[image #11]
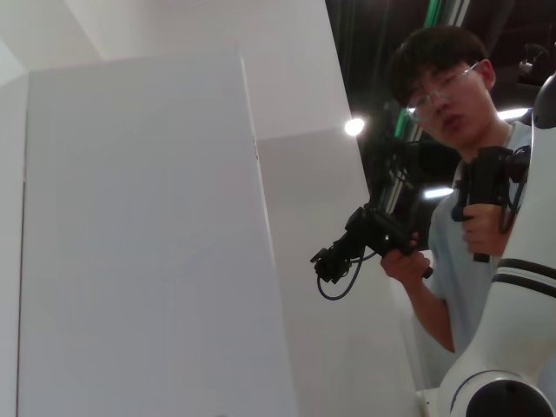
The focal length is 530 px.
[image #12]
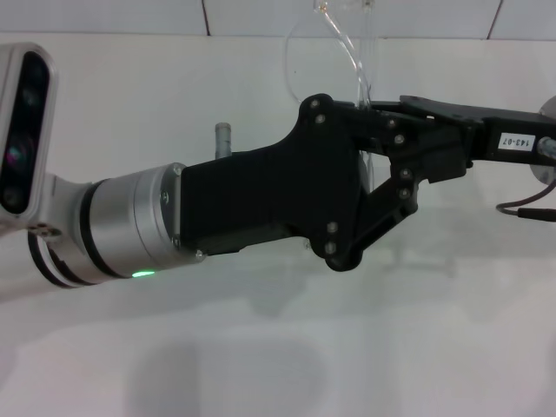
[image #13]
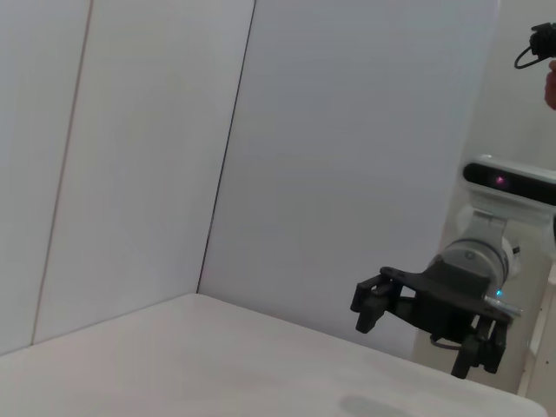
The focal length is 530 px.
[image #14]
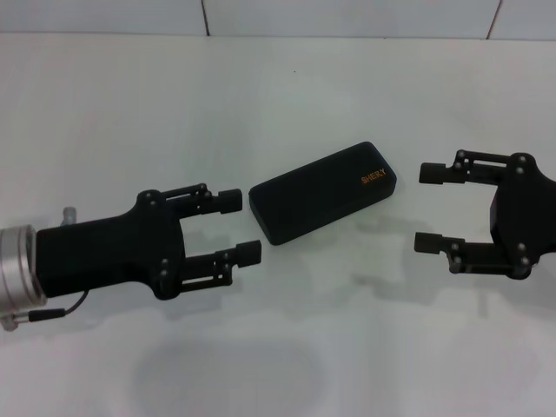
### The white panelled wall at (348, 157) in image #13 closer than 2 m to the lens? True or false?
True

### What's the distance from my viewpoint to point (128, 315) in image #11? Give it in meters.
0.82 m

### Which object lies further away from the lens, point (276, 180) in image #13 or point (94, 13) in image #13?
Point (276, 180) in image #13

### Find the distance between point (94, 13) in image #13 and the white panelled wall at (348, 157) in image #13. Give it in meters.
0.47 m

